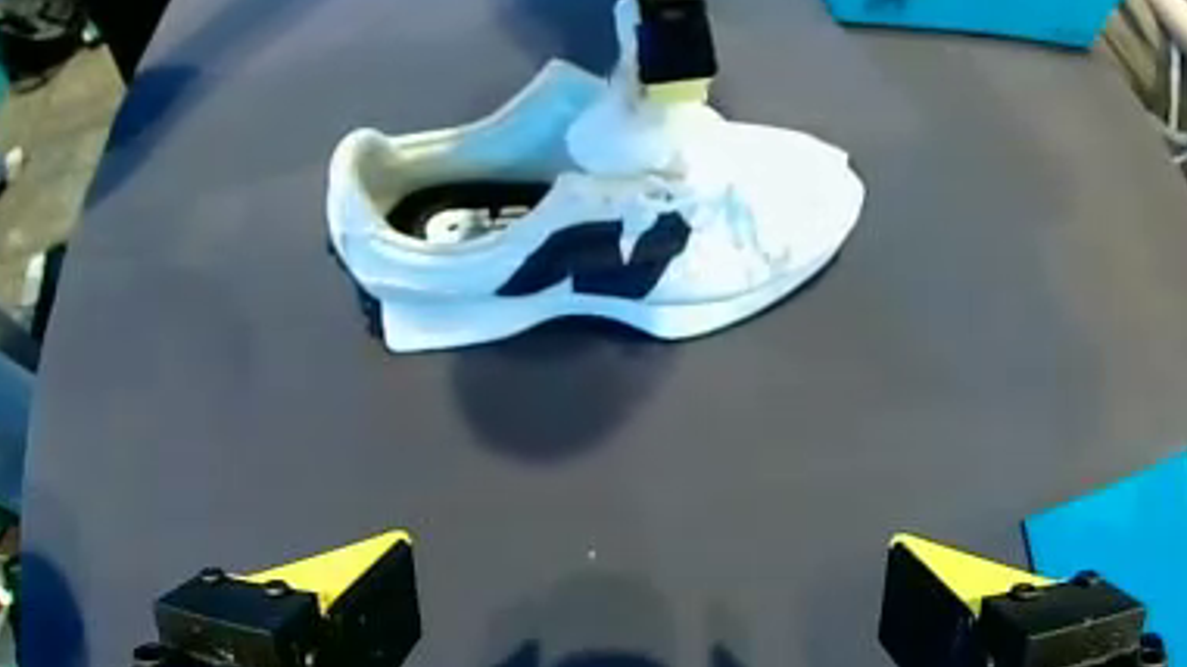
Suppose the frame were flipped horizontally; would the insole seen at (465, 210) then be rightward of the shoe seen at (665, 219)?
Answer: yes
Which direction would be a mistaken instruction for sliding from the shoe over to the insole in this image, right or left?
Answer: right
